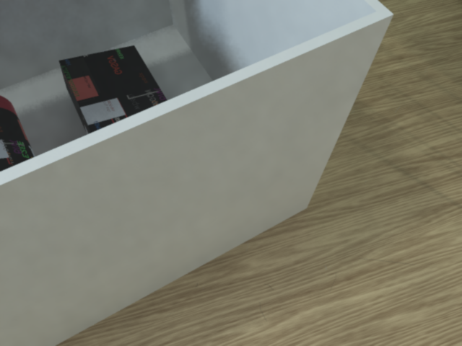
The spot at pixel [359, 85] is further than the spot at pixel [268, 88] by how much? Round it.
about 4 centimetres

how much farther is the spot at pixel [273, 117] compared to the spot at pixel [98, 189]
Round it.
about 3 centimetres

Any idea how far the spot at pixel [164, 88] is from the spot at pixel [268, 88]? Round it.
about 29 centimetres

